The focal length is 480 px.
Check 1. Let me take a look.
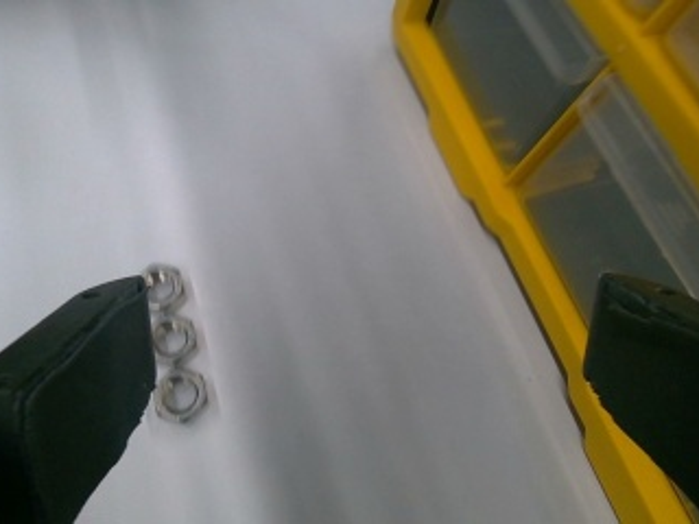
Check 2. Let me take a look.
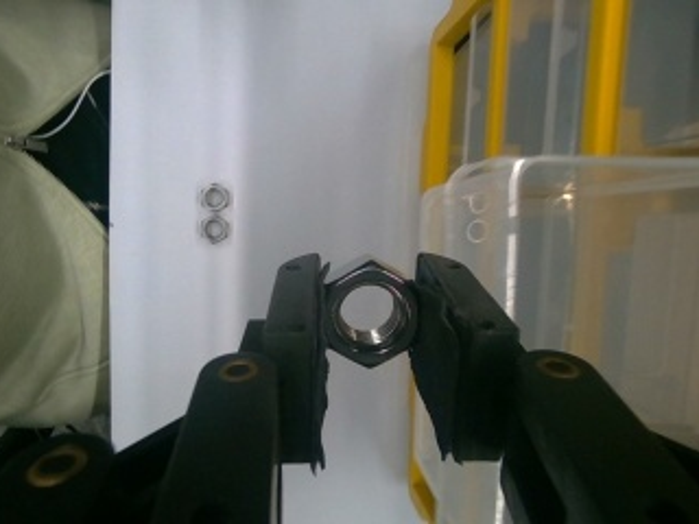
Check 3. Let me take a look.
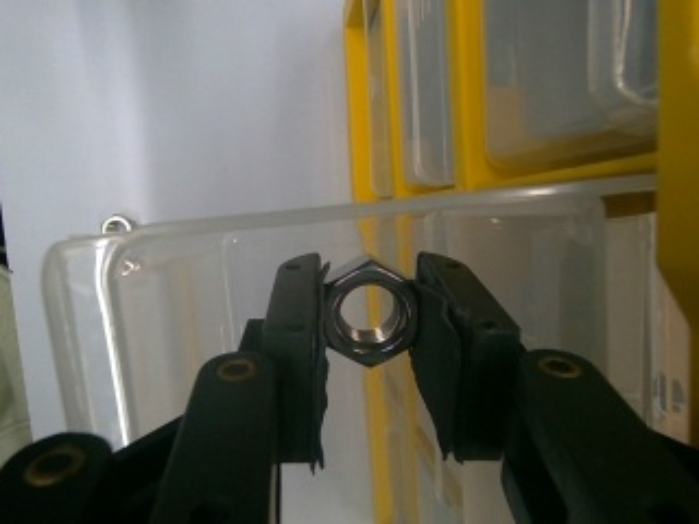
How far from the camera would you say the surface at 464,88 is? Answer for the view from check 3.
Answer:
roughly 14 cm
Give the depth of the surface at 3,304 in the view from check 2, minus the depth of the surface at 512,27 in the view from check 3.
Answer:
22 cm
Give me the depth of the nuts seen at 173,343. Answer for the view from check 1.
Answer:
roughly 21 cm
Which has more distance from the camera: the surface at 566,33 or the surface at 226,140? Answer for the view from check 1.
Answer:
the surface at 226,140
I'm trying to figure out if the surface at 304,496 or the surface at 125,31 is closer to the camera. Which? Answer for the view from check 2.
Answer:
the surface at 125,31
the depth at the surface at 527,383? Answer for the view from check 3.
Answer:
roughly 7 cm
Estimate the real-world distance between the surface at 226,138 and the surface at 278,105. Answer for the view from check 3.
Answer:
roughly 5 cm
